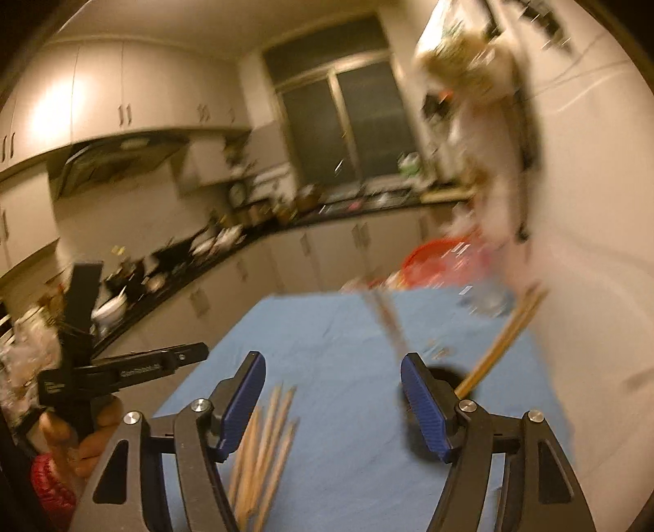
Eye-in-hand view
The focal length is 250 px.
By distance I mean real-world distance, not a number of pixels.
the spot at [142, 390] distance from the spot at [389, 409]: 108 centimetres.
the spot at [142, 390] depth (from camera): 82 centimetres.
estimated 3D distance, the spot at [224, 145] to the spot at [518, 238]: 207 centimetres.
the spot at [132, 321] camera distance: 83 centimetres.
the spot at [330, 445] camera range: 29 centimetres.
